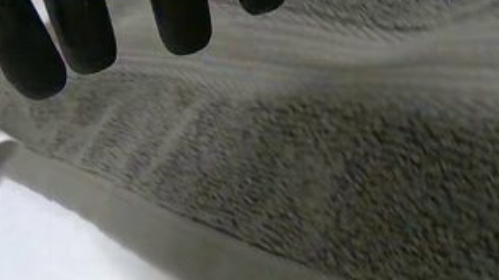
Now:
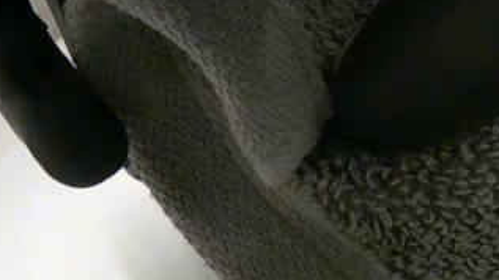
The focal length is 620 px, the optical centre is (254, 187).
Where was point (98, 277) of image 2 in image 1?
out of view
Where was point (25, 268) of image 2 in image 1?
out of view
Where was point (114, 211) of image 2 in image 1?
out of view
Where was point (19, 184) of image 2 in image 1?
out of view
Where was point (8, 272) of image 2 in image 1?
out of view
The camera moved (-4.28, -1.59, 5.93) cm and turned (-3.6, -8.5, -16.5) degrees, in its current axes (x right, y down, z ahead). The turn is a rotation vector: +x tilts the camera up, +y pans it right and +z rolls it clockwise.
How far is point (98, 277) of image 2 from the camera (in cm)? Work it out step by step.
In image 1: out of view, so can't triangulate
Depth by eye ≈ 24.7 cm
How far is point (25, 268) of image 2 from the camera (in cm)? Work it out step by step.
In image 1: out of view, so can't triangulate
Depth by eye ≈ 28.7 cm
